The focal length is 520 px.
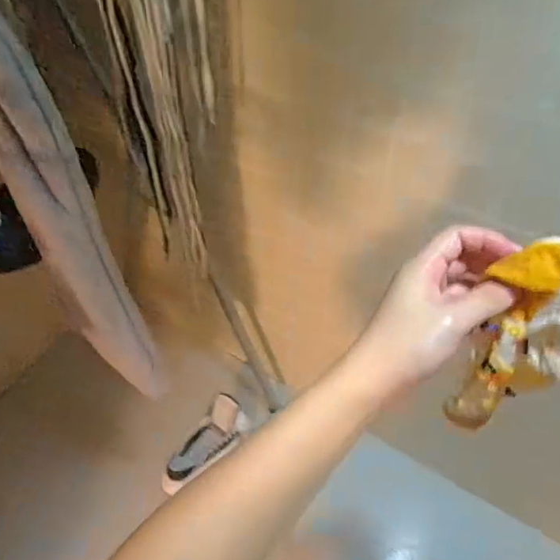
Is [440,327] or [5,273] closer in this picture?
[440,327]

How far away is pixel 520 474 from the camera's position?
3.663 feet

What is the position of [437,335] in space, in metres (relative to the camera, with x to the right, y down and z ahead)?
(0.094, 0.035, 0.322)

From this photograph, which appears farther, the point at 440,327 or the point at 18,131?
the point at 18,131

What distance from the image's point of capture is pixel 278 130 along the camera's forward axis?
0.894 m

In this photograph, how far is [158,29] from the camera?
24.08 inches

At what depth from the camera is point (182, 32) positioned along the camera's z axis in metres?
0.670

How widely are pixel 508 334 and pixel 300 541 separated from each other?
1.025 metres

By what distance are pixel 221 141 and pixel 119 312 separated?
15.62 inches

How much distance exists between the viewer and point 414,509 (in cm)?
115.7

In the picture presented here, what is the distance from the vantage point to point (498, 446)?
1.147 metres

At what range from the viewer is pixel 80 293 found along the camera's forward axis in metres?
0.622

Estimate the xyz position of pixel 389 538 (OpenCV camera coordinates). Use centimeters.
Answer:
(25.0, 59.4, 115.7)

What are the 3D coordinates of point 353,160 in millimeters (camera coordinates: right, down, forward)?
(114, -184, 867)

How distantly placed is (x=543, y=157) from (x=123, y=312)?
538 mm

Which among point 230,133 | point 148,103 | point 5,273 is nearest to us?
point 148,103

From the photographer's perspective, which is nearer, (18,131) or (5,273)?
(18,131)

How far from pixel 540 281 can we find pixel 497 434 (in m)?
0.946

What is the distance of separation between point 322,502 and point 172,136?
93.1 centimetres

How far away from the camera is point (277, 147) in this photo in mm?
921

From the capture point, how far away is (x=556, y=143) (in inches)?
24.87

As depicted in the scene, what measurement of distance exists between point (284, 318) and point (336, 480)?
0.417 meters

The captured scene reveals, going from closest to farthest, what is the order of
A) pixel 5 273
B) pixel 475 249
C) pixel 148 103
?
1. pixel 475 249
2. pixel 148 103
3. pixel 5 273
